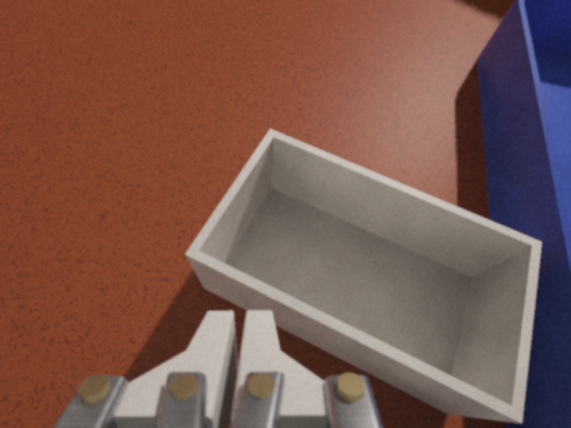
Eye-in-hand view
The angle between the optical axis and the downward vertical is 28°.
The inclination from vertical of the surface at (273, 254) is 90°.
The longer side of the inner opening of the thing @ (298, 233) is 11.2 centimetres.
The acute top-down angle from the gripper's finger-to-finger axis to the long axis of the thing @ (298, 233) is 26°.
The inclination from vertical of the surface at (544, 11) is 0°.
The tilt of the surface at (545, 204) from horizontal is 90°.
